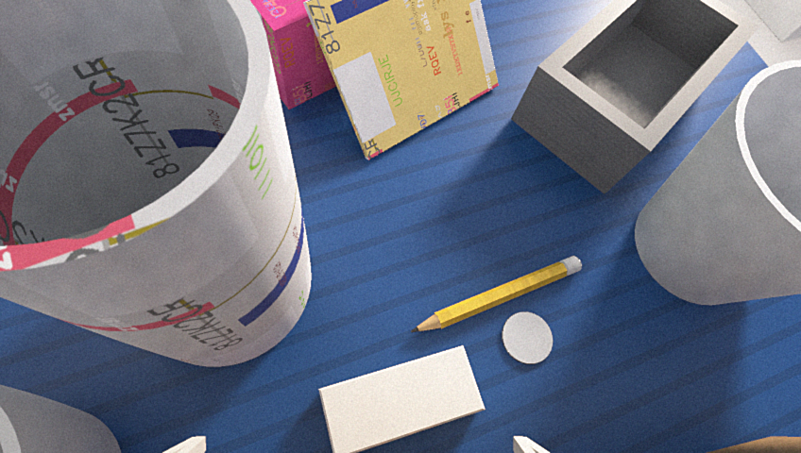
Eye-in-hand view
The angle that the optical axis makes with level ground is 66 degrees.
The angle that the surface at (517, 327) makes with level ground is 0 degrees.
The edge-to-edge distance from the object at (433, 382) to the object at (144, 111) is 28 mm.
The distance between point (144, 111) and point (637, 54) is 273 mm.
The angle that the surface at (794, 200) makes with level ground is 81 degrees.
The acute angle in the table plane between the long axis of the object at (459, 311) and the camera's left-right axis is 23 degrees.
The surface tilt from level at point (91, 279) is 90 degrees.
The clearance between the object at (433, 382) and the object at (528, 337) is 21 mm.
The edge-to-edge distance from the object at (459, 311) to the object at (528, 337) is 7 mm.
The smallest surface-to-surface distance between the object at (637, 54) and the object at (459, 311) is 46 mm.
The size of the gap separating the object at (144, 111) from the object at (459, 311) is 49 mm.
